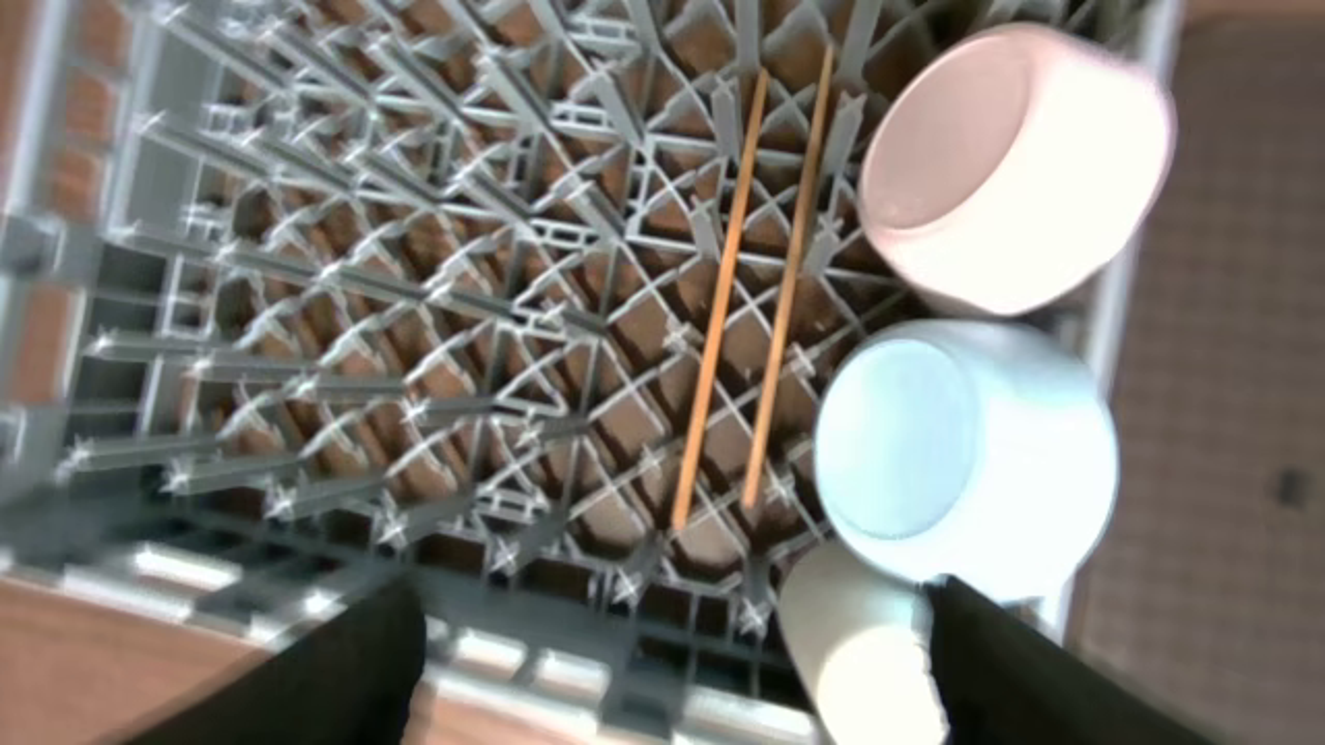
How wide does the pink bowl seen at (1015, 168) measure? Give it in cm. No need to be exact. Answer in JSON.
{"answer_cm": 11}
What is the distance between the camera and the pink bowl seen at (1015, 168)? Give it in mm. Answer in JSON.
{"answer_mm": 234}
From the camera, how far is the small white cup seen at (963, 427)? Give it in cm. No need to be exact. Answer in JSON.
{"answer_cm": 24}
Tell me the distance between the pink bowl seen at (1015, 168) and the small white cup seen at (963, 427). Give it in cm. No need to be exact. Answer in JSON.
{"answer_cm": 9}
